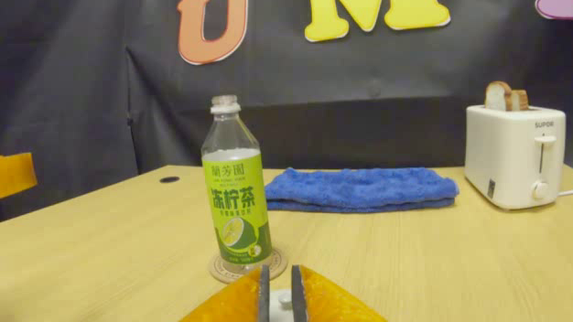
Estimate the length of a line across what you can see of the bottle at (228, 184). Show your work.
Actual size: about 5.4 cm
Edge pixels: (207, 187), (262, 181)
Size in pixels = sqrt((262 - 207)^2 + (187 - 181)^2) = 55 px
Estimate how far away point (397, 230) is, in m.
0.347
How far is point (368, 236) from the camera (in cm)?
34.8
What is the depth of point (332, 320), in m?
0.087
